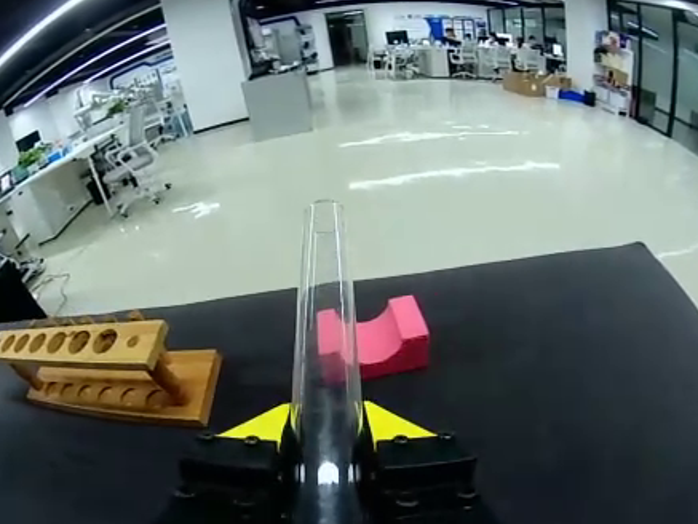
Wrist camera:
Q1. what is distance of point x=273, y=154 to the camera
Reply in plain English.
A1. About 3.15 m from the camera.

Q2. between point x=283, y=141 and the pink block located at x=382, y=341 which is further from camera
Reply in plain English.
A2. The farther one is point x=283, y=141.

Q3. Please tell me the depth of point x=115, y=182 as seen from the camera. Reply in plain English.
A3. It's 2.65 m away.

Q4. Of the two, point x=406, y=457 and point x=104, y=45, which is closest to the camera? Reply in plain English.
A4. Point x=406, y=457 is nearer the lens.

